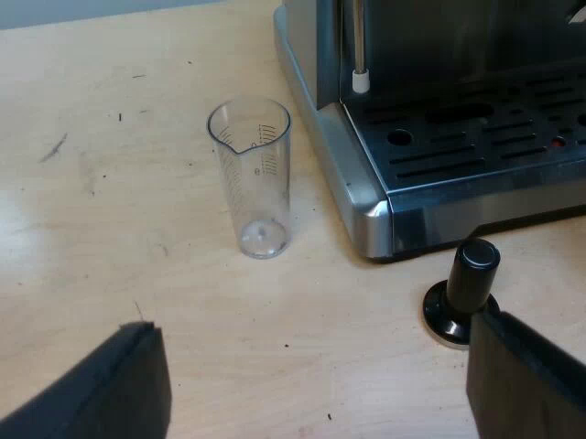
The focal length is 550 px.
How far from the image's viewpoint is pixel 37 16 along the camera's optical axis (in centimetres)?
67.8

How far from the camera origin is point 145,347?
106 millimetres

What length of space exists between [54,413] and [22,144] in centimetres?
49.1

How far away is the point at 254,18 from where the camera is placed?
0.650m

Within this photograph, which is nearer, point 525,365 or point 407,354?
point 525,365

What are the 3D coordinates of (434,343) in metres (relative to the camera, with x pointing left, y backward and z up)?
(-0.088, -0.366, -0.072)

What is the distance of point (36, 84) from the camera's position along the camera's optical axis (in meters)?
0.570

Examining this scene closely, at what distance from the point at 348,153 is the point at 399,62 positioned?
9.0cm

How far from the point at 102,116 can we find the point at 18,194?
0.113 m

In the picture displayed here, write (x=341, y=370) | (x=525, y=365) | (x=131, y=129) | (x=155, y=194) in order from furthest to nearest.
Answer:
(x=131, y=129), (x=155, y=194), (x=341, y=370), (x=525, y=365)

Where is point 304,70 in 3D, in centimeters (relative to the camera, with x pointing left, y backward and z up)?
(-0.3, -47.1, 13.8)

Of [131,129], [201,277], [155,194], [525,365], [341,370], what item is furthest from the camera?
[131,129]

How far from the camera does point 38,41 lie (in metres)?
0.626

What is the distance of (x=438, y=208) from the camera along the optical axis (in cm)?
37.8

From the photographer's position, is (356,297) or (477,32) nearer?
(356,297)

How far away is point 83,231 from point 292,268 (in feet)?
0.552

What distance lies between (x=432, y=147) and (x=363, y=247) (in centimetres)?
9.2

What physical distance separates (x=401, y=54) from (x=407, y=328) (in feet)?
0.693

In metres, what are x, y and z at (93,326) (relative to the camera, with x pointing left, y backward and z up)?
(0.141, -0.381, -0.063)

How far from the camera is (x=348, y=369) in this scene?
355 millimetres

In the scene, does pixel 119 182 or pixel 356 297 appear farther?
pixel 119 182

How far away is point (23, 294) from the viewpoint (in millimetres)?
400

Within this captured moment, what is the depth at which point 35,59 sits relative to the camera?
23.66 inches
